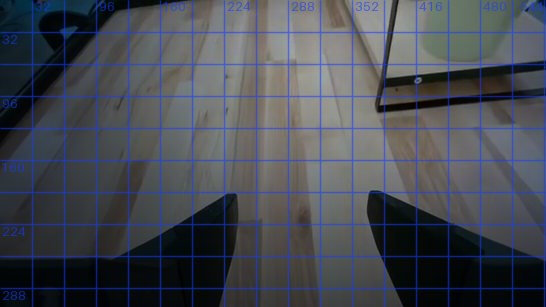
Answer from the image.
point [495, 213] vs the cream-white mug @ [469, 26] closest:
Point [495, 213]
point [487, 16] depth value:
25.8cm
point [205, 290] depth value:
7.3cm
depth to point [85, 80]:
44.8cm
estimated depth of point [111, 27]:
57.5cm
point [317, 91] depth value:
36.3cm
